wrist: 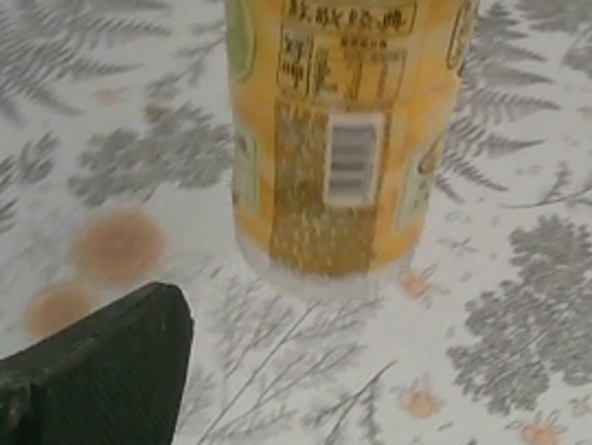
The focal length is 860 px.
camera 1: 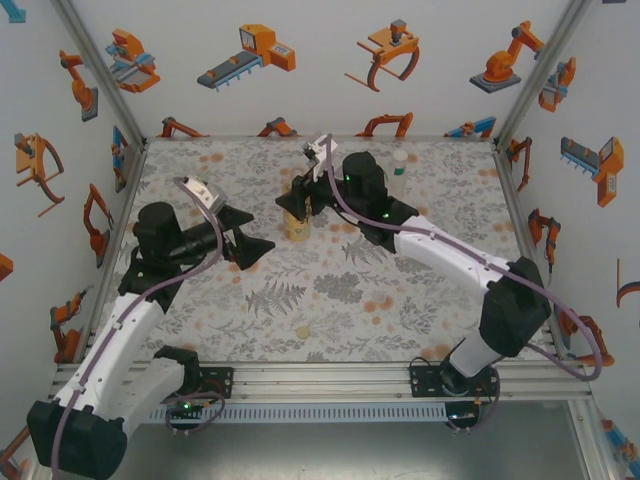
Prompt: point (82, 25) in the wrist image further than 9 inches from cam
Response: Yes.

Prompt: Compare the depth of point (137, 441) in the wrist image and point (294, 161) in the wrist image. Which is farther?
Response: Point (294, 161) in the wrist image is further.

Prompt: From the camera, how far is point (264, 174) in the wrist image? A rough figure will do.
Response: Estimated at 9 inches.

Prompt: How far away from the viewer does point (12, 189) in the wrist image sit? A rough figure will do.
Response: Close to 18 inches.

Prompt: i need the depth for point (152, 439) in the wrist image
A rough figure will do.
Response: Around 5 inches.

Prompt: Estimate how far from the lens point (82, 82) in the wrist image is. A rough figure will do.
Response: Around 19 inches.

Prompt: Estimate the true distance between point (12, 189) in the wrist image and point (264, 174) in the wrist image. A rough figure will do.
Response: ~10 inches

